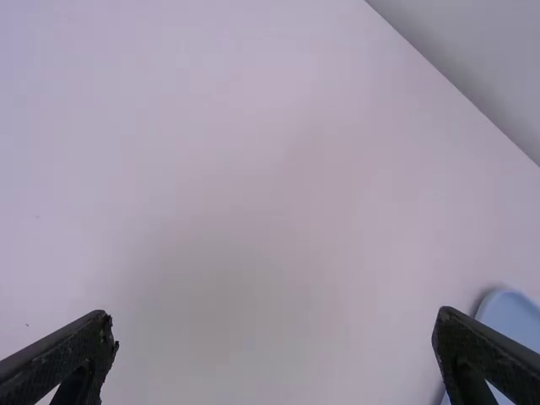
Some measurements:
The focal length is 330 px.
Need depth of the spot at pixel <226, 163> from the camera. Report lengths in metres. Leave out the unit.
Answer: 0.240
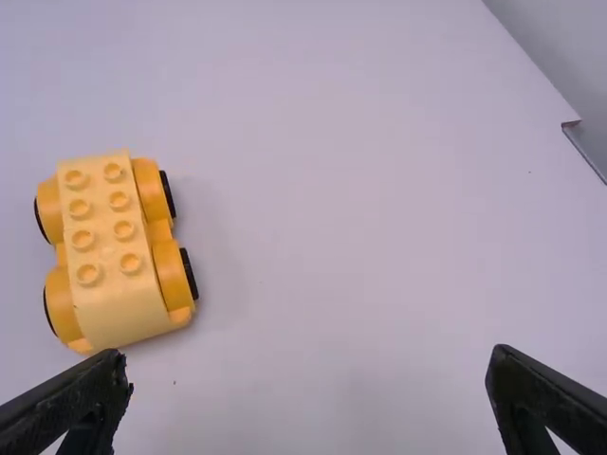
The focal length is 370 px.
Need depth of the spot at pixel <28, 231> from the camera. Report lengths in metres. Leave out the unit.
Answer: 0.194
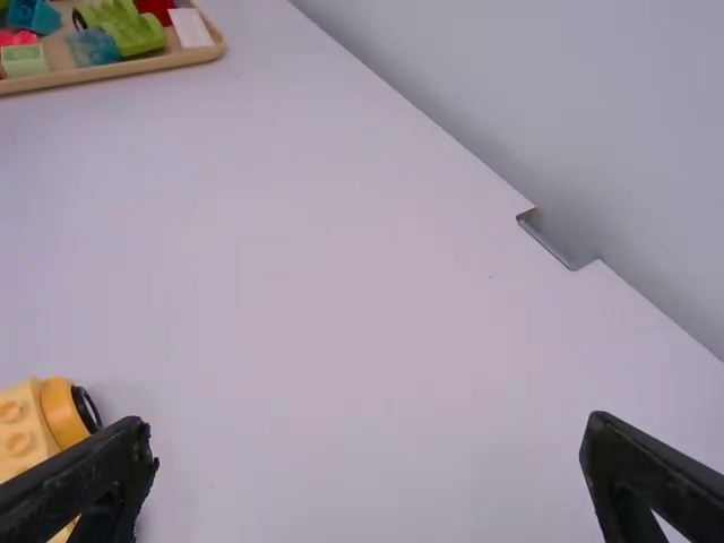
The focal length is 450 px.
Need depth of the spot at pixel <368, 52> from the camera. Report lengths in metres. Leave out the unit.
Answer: 0.533
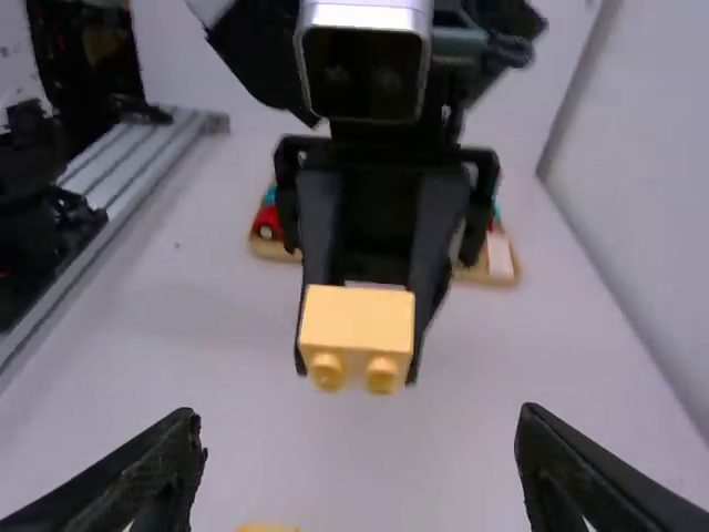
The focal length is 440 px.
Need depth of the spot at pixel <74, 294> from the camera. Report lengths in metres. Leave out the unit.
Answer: 0.471
